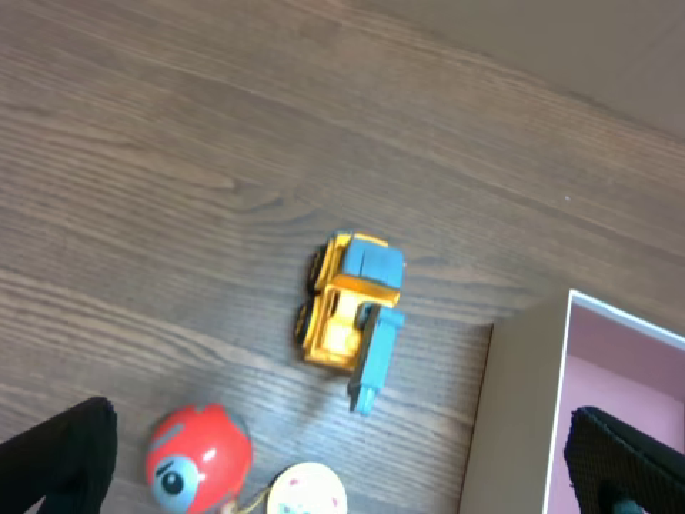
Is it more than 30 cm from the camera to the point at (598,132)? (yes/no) yes
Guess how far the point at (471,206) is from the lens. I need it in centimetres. about 41.7 cm
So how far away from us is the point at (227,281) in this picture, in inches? about 13.2 in
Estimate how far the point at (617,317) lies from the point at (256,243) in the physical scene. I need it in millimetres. about 257 mm
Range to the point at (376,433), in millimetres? about 323 mm
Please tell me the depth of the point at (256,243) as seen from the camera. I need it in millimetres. about 352 mm
